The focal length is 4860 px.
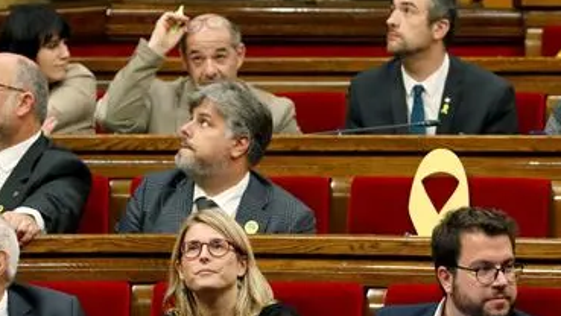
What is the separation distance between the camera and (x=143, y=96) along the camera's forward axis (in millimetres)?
13116

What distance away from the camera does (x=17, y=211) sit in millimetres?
10195

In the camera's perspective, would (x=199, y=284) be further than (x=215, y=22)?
No

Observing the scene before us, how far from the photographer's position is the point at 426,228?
34.1ft

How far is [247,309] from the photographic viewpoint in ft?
30.0

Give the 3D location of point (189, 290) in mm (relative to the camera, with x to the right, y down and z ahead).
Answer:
(-173, 252, 9198)

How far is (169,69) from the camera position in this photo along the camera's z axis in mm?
14702

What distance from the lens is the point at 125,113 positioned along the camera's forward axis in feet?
43.0

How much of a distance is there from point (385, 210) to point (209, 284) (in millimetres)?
1980

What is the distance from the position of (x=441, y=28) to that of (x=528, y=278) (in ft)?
13.4

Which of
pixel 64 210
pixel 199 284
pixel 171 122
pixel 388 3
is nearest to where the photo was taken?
pixel 199 284

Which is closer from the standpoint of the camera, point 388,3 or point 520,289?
point 520,289

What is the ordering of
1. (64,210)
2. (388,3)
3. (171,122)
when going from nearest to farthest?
1. (64,210)
2. (171,122)
3. (388,3)

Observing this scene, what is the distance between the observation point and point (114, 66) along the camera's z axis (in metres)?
15.2

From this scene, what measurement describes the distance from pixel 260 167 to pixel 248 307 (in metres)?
2.63

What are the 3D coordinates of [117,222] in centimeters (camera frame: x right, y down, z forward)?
(-39, 15, 1162)

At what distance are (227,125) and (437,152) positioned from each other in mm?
468

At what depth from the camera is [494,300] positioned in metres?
8.73

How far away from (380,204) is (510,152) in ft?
1.47

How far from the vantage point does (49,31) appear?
13378 millimetres

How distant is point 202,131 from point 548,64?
12.3 ft

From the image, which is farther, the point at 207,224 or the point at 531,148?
the point at 531,148

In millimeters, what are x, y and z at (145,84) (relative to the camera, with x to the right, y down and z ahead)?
(-363, -198, 13053)
